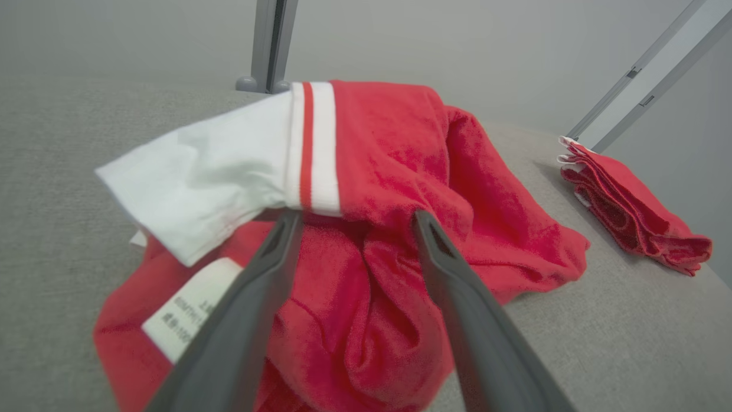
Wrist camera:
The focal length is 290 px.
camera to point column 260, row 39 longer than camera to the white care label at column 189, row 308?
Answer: yes
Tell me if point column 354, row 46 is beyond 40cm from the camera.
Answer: yes
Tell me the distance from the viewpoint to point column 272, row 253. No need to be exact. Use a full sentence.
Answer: Point column 272, row 253 has a depth from the camera of 8cm.
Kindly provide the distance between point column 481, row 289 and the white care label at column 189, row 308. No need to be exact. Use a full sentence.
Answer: The vector from point column 481, row 289 to the white care label at column 189, row 308 has a length of 8cm.
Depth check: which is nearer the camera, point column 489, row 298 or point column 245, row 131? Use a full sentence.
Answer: Of point column 489, row 298 and point column 245, row 131, the lower depth value goes to point column 489, row 298.
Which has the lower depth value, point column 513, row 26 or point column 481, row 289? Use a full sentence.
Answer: Comparing point column 513, row 26 with point column 481, row 289, the nearer to the camera is point column 481, row 289.
